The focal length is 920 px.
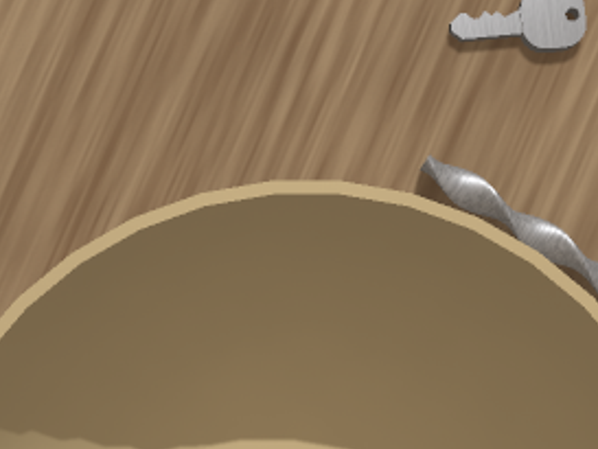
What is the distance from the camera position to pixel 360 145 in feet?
0.895

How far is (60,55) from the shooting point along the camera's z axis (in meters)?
0.275

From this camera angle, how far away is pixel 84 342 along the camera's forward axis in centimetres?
22.7

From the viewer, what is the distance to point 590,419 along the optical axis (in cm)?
22.3

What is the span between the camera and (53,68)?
0.901 feet

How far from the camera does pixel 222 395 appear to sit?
0.255 m

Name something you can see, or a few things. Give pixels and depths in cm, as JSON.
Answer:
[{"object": "key", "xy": [531, 20], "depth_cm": 27.6}]

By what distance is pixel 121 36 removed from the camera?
10.89 inches

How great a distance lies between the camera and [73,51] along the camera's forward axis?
27.6 centimetres
